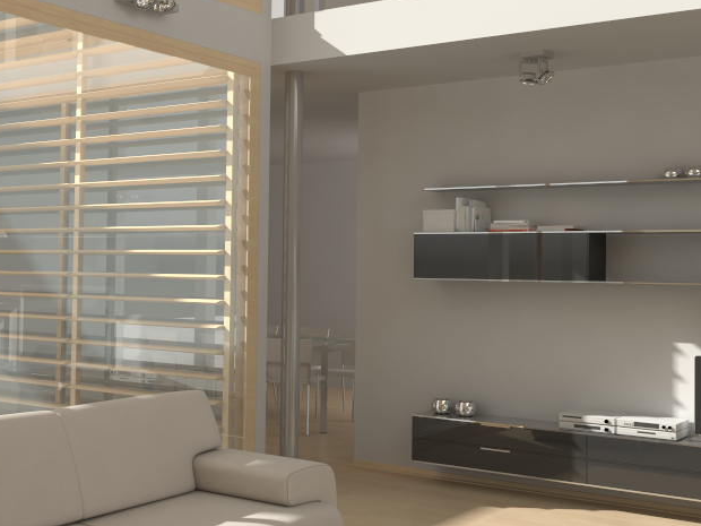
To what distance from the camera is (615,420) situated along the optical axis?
19.5 feet

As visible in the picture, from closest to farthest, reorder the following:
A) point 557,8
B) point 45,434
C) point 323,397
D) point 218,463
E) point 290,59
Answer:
1. point 45,434
2. point 218,463
3. point 557,8
4. point 290,59
5. point 323,397

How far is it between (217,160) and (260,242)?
64cm

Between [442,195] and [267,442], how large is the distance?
263 cm

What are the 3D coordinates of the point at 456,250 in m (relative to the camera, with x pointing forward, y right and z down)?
(6.49, 0.68, -0.08)

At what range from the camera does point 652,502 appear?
6077 millimetres

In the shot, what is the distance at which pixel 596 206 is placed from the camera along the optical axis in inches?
248

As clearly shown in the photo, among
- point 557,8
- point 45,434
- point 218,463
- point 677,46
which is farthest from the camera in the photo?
point 677,46

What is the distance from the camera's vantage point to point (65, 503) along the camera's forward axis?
3.80m

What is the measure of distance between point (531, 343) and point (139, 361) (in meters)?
2.56

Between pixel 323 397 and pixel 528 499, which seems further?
pixel 323 397

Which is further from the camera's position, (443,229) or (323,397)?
(323,397)

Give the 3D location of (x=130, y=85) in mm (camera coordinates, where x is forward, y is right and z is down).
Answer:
(5332, -1180, -952)

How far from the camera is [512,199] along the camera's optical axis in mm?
6605

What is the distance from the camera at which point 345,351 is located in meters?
9.88

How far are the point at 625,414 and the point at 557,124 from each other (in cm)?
186

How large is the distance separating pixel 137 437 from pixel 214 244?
6.23ft

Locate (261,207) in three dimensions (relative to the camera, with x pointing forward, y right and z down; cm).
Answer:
(627, -56, -35)

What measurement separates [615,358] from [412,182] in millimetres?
1844

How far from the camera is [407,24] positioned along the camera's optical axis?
5.78m

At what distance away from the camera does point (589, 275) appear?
6021 mm

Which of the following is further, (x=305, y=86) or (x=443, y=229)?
(x=305, y=86)

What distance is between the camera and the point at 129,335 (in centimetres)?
535
